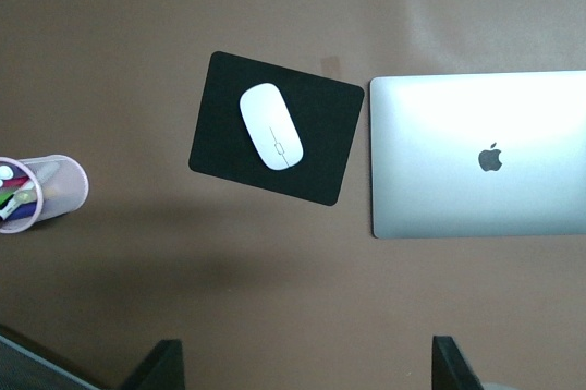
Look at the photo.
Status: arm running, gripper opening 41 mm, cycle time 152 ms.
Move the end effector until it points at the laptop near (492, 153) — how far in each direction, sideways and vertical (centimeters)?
21.1 to the right, 7.3 up
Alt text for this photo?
Desk items on a brown surface, seen from above
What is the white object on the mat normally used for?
Moving a computer's cursor and clicking
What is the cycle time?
The cycle time is 152 ms.
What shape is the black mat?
The black mat is a rectangle with rounded corners.
